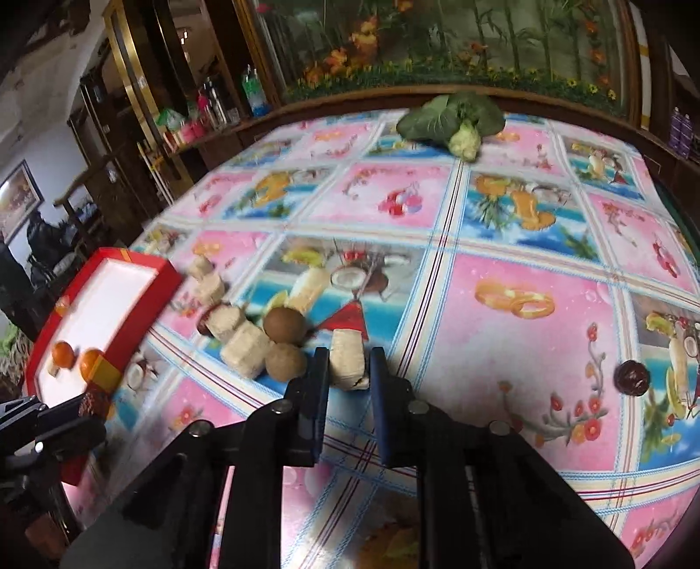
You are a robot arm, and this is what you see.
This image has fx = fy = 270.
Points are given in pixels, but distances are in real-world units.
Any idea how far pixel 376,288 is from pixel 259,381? About 92 mm
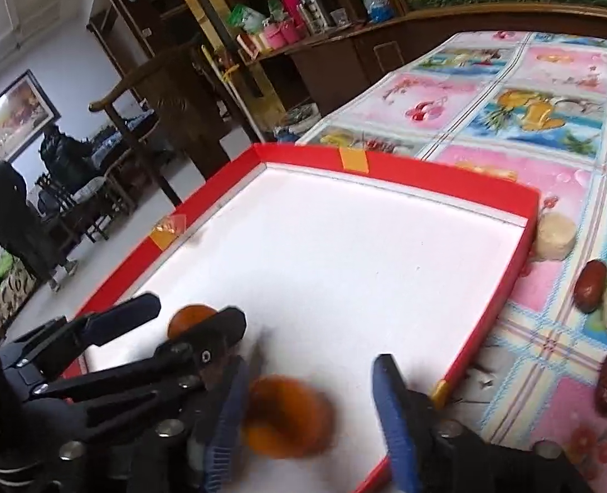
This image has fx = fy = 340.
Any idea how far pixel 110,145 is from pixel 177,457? About 3743 mm
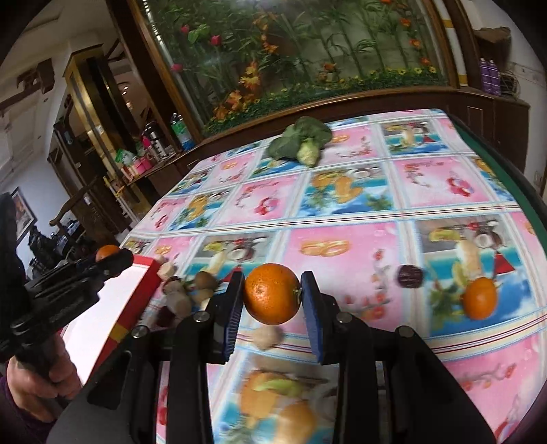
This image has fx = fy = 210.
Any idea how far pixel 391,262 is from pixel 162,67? About 1703 mm
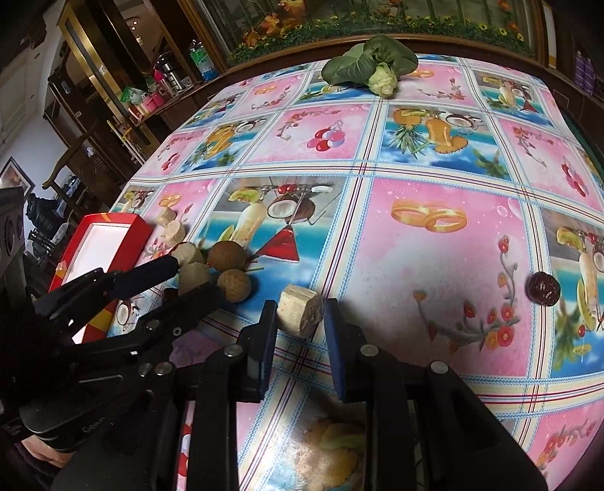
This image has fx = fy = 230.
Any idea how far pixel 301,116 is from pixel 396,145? About 144 mm
